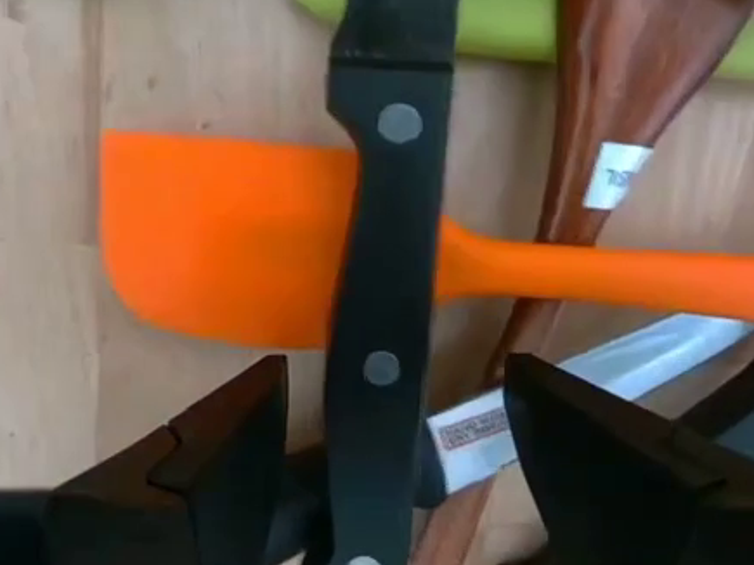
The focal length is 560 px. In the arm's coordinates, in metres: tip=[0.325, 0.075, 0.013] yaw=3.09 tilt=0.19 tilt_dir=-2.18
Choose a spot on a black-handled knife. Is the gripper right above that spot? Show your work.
Black-handled knife: at (380, 172)
Going straight down, the gripper lands at: (395, 377)
Error right in the image ≈ -0.006 m
Error up in the image ≈ 0.039 m
Image right, in the arm's axes = (cos(yaw), sin(yaw)) = (cos(3.09), sin(3.09)) = (-0.999, 0.052)
Image up, in the arm's axes = (-sin(yaw), cos(yaw)) = (-0.052, -0.999)
Move = error right × image right + error up × image up = -0.006 × (-0.999, 0.052) + 0.039 × (-0.052, -0.999) = (0.004, -0.039) m
New position = tip + move = (0.325, 0.075) + (0.004, -0.039) = (0.329, 0.036) m
Distance to move = √(0.004² + (-0.039)²) = 0.039 m
Lined up (within 0.02 m)? 0.039 ≥ 0.02, so no
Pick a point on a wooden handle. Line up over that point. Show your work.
Wooden handle: at (616, 70)
Going straight down, the gripper lands at: (395, 377)
Error right in the image ≈ 0.038 m
Error up in the image ≈ 0.057 m
Image right, in the arm's axes = (cos(yaw), sin(yaw)) = (cos(3.09), sin(3.09)) = (-0.999, 0.052)
Image up, in the arm's axes = (-sin(yaw), cos(yaw)) = (-0.052, -0.999)
Move = error right × image right + error up × image up = 0.038 × (-0.999, 0.052) + 0.057 × (-0.052, -0.999) = (-0.041, -0.055) m
New position = tip + move = (0.325, 0.075) + (-0.041, -0.055) = (0.284, 0.020) m
Distance to move = √((-0.041)² + (-0.055)²) = 0.069 m
Lined up already (within 0.02 m)? 0.069 ≥ 0.02, so no
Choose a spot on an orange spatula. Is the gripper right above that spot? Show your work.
Orange spatula: at (217, 234)
Going straight down, the gripper lands at: (395, 377)
Error right in the image ≈ -0.034 m
Error up in the image ≈ 0.028 m
Image right, in the arm's axes = (cos(yaw), sin(yaw)) = (cos(3.09), sin(3.09)) = (-0.999, 0.052)
Image up, in the arm's axes = (-sin(yaw), cos(yaw)) = (-0.052, -0.999)
Move = error right × image right + error up × image up = -0.034 × (-0.999, 0.052) + 0.028 × (-0.052, -0.999) = (0.033, -0.030) m
New position = tip + move = (0.325, 0.075) + (0.033, -0.030) = (0.358, 0.045) m
Distance to move = √(0.033² + (-0.030)²) = 0.045 m
Lined up (within 0.02 m)? 0.045 ≥ 0.02, so no
